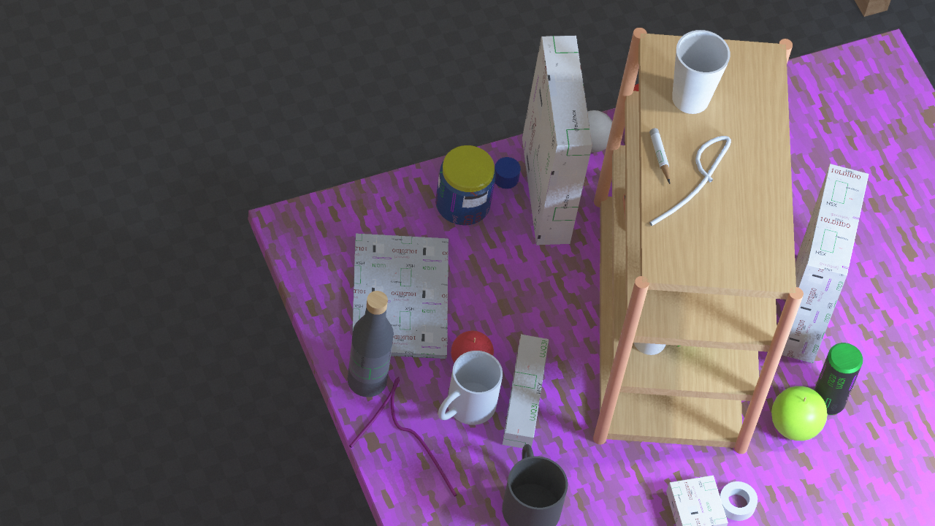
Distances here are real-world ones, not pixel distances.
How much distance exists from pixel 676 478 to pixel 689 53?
65.6 cm

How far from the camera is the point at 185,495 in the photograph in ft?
16.153

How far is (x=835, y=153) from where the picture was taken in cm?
464.2

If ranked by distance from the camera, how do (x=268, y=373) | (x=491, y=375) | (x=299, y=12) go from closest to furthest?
1. (x=491, y=375)
2. (x=268, y=373)
3. (x=299, y=12)

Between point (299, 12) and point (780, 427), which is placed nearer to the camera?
point (780, 427)

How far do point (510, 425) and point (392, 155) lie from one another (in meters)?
1.172

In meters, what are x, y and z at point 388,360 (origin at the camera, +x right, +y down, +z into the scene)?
(-0.117, 0.144, 4.258)

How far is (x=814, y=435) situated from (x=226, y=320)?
4.105ft

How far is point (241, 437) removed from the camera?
4993 millimetres

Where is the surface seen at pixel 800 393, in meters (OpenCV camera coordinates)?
(0.498, 0.195, 4.307)

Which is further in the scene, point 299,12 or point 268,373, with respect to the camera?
point 299,12

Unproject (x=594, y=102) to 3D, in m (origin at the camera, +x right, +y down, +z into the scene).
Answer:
(0.240, -0.303, 5.448)

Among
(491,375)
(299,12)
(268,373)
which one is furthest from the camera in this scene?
(299,12)

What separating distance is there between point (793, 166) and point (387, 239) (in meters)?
0.677

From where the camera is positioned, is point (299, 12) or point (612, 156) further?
point (299, 12)

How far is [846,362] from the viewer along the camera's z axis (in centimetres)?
427.4

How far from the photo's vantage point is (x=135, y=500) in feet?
16.106

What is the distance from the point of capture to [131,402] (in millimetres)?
5011

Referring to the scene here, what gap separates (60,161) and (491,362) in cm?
130.0

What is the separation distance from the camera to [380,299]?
4.143 m

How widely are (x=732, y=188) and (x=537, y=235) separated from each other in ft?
1.666

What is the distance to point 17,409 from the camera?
16.346 feet

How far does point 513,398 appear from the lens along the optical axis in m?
4.298
